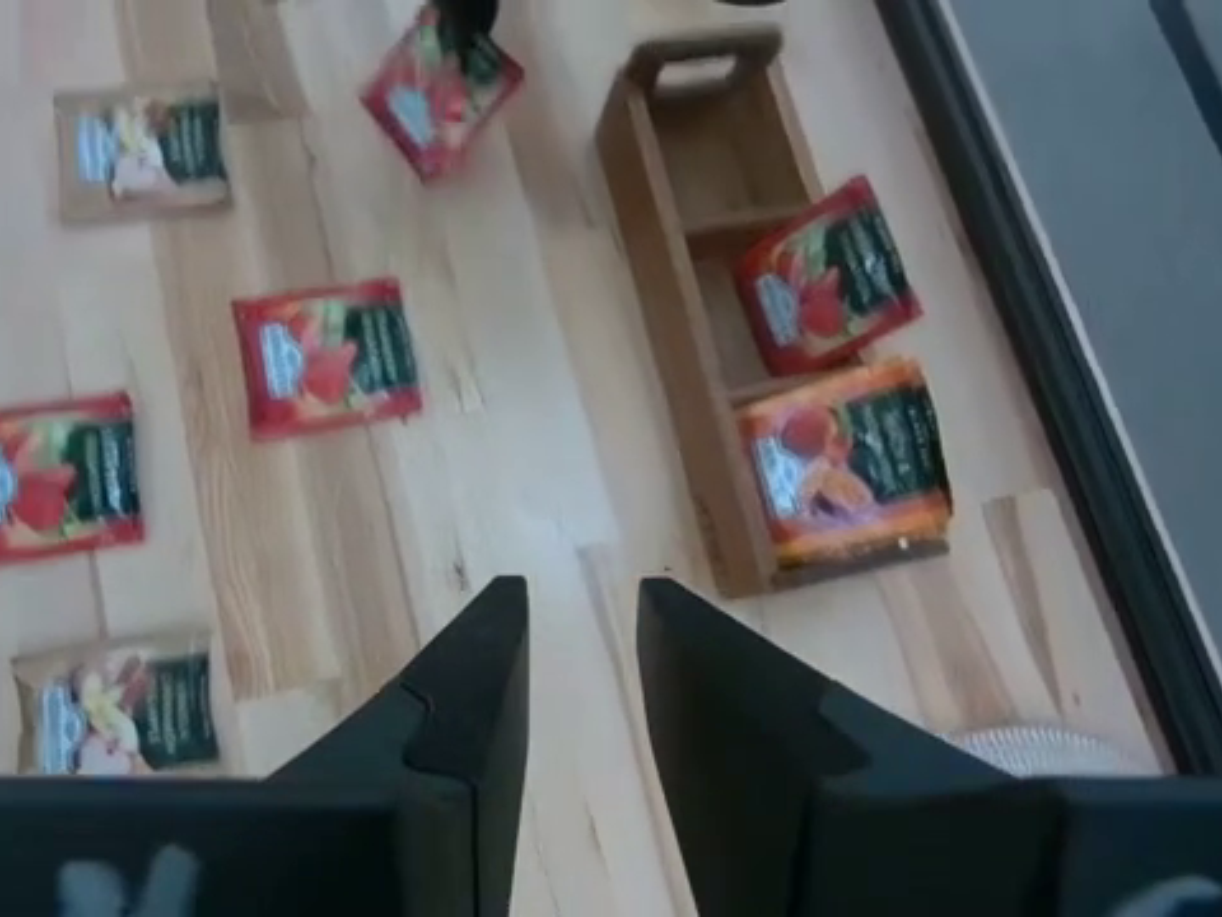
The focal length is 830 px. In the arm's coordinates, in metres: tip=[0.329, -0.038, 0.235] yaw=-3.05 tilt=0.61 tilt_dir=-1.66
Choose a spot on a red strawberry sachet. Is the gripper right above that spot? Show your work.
Red strawberry sachet: pixel (39, 457)
Where the gripper would land: (458, 648)
Error right in the image ≈ -0.177 m
Error up in the image ≈ 0.076 m
Image right, in the arm's axes = (cos(yaw), sin(yaw)) = (cos(-3.05), sin(-3.05)) = (-0.996, -0.091)
Image up, in the arm's axes = (-sin(yaw), cos(yaw)) = (0.091, -0.996)
Move = error right × image right + error up × image up = -0.177 × (-0.996, -0.091) + 0.076 × (0.091, -0.996) = (0.183, -0.060) m
Goal = tip + move = (0.329, -0.038) + (0.183, -0.060) = (0.512, -0.098) m
Distance to move = √(0.183² + (-0.060)²) = 0.193 m
Lined up (within 0.02 m)? 0.193 ≥ 0.02, so no
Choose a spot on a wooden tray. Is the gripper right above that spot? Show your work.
Wooden tray: pixel (701, 156)
Where the gripper would land: (458, 648)
Error right in the image ≈ 0.119 m
Error up in the image ≈ 0.242 m
Image right, in the arm's axes = (cos(yaw), sin(yaw)) = (cos(-3.05), sin(-3.05)) = (-0.996, -0.091)
Image up, in the arm's axes = (-sin(yaw), cos(yaw)) = (0.091, -0.996)
Move = error right × image right + error up × image up = 0.119 × (-0.996, -0.091) + 0.242 × (0.091, -0.996) = (-0.097, -0.252) m
Goal = tip + move = (0.329, -0.038) + (-0.097, -0.252) = (0.232, -0.290) m
Distance to move = √((-0.097)² + (-0.252)²) = 0.270 m
Lined up (within 0.02 m)? 0.270 ≥ 0.02, so no
